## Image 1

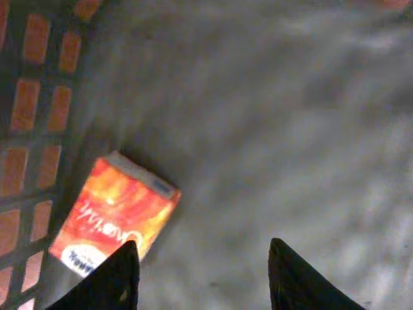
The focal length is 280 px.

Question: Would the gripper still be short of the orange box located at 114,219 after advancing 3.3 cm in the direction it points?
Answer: Yes

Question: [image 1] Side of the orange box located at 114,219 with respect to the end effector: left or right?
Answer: From what I can see, left.

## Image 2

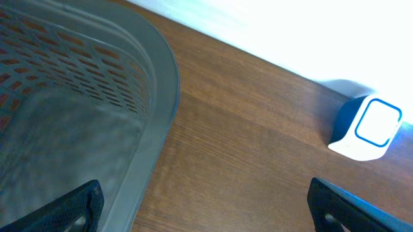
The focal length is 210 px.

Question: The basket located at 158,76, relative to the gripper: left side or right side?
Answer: My answer: left.

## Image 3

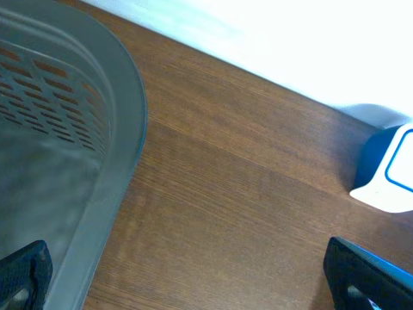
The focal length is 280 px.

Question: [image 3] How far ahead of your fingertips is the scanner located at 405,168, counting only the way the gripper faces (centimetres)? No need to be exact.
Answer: About 29 cm, forward only.

